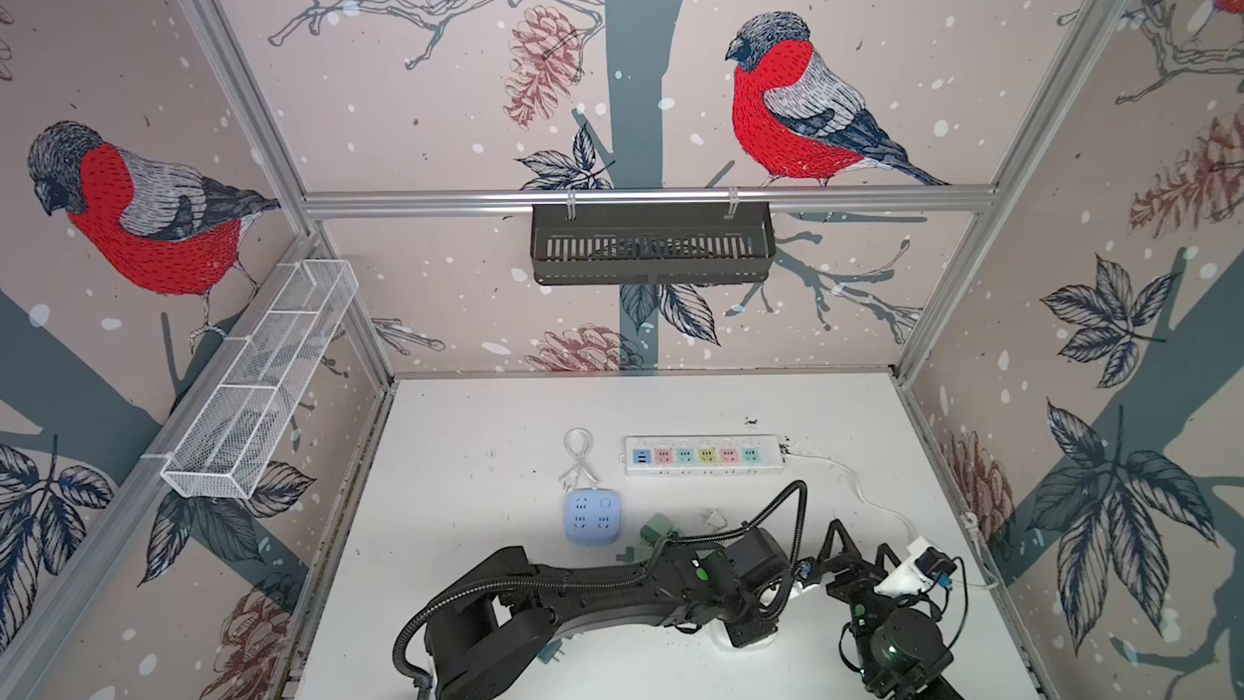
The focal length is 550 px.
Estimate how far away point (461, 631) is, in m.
0.485
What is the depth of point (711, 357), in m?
1.249
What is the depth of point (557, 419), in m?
1.148
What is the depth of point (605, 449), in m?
1.087
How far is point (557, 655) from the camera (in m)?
0.846
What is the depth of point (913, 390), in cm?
126.3
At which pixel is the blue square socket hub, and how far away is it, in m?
(592, 515), 0.982 m
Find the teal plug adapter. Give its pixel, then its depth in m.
(546, 655), 0.828 m
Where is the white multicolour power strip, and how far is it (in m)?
(644, 455), 1.054 m
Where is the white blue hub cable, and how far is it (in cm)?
(578, 440), 111.3 cm
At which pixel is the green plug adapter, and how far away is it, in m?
(659, 525), 0.984 m
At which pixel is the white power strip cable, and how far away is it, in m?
(872, 506), 1.010 m
